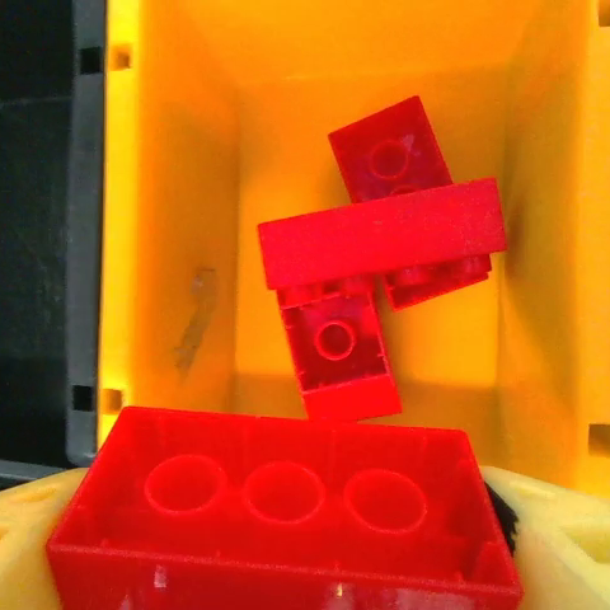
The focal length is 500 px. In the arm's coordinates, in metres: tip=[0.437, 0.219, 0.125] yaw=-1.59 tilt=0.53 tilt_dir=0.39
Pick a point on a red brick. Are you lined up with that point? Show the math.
Red brick: at (281, 515)
Spot straight below the gripper: (282, 495)
Error right in the picture ~ 0.004 m
Error up in the picture ~ 0.003 m
Picture right, in the arm's axes = (cos(yaw), sin(yaw)) = (cos(-1.59), sin(-1.59)) = (-0.019, -1.000)
Picture up, in the arm's axes = (-sin(yaw), cos(yaw)) = (1.000, -0.019)
Move = error right * picture right + error up * picture up = 0.004 * (-0.019, -1.000) + 0.003 * (1.000, -0.019) = (0.003, -0.004) m
Goal = tip + move = (0.437, 0.219) + (0.003, -0.004) = (0.440, 0.215) m
Distance to move = sqrt(0.003**2 + (-0.004)**2) = 0.005 m
Lined up (within 0.02 m)? 0.005 < 0.02, so yes
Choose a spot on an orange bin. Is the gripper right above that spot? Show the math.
Orange bin: at (167, 191)
Spot straight below the gripper: (282, 495)
Error right in the picture ~ -0.041 m
Error up in the picture ~ 0.069 m
Picture right, in the arm's axes = (cos(yaw), sin(yaw)) = (cos(-1.59), sin(-1.59)) = (-0.019, -1.000)
Picture up, in the arm's axes = (-sin(yaw), cos(yaw)) = (1.000, -0.019)
Move = error right * picture right + error up * picture up = -0.041 * (-0.019, -1.000) + 0.069 * (1.000, -0.019) = (0.070, 0.040) m
Goal = tip + move = (0.437, 0.219) + (0.070, 0.040) = (0.507, 0.259) m
Distance to move = sqrt(0.070**2 + 0.040**2) = 0.081 m
Lined up (within 0.02 m)? 0.081 >= 0.02, so no
